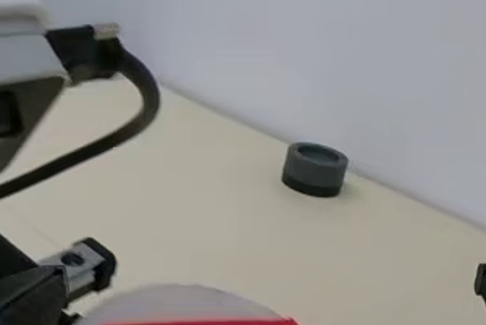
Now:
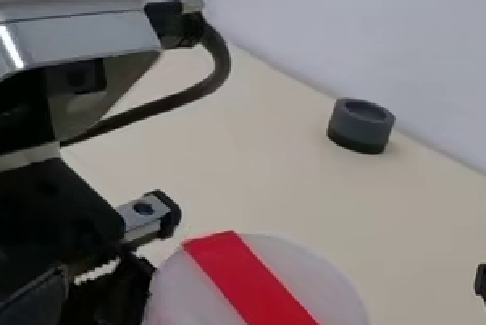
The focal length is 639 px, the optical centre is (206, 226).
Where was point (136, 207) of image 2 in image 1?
[64, 259]
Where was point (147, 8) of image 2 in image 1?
[50, 34]
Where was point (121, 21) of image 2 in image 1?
[15, 46]
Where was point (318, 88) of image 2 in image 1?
[266, 131]
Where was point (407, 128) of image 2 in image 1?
[362, 169]
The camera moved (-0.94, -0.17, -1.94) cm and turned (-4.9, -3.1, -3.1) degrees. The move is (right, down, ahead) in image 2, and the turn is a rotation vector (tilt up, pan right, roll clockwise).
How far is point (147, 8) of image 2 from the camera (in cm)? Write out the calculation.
In image 1: (50, 34)
Lens distortion: small
Without the rotation = (50, 34) rotated by (4.9, 3.1, 3.1) degrees = (94, -32)
Parallax in x = 94 - 147 = -53 px
Pixels from centre = 94 - 206 = -112 px
Depth = (focal length * move right - pixels from centre * move ahead) / parallax = (639 * (-0.94) - (-112) * (-1.94)) / (-53) = (-600.66 - 217.28) / (-53) = -817.94 / (-53) = 15.4 cm
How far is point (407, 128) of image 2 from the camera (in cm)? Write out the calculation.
In image 1: (362, 169)
Lens distortion: small
Without the rotation = (362, 169) rotated by (4.9, 3.1, 3.1) degrees = (406, 122)
Parallax in y = 122 - 128 = -6 px, too small to triangulate
Depth by eye: about 70.0 cm
